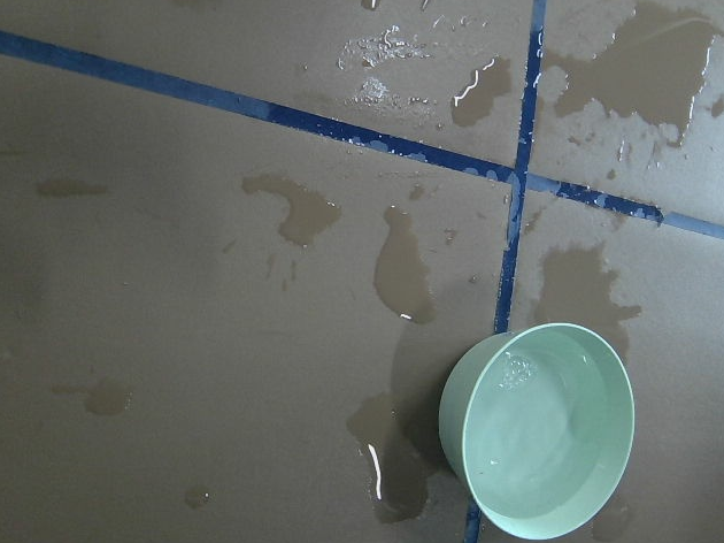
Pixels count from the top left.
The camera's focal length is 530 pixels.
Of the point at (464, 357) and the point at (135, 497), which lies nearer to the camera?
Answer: The point at (135, 497).
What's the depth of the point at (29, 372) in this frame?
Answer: Approximately 23.7 cm.
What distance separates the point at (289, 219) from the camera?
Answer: Approximately 28.1 cm.
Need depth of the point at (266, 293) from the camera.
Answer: Approximately 27.7 cm.
